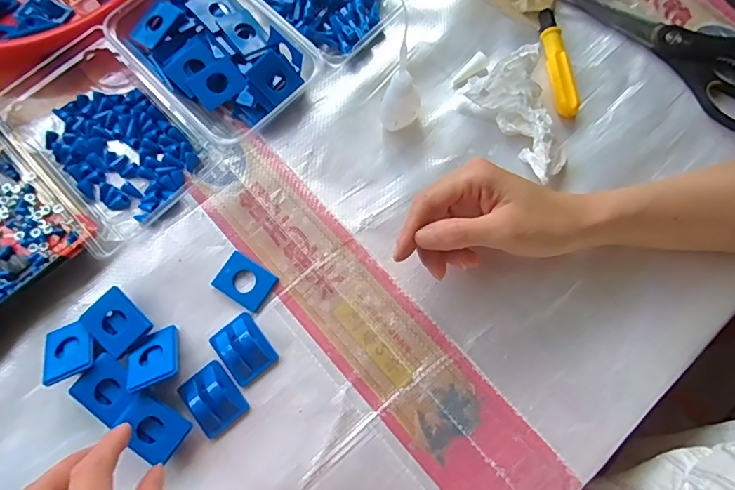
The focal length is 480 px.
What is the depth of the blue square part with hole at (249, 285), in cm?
36.9
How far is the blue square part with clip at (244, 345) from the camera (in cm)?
35.0
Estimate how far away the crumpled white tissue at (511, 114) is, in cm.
38.3
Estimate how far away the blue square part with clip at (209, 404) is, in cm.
33.9
